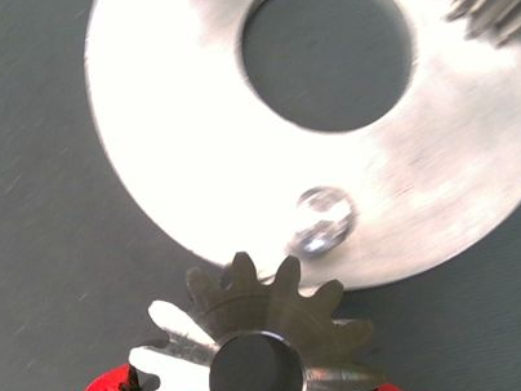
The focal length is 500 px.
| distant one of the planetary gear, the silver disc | silver disc |
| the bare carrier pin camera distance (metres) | 0.13 |
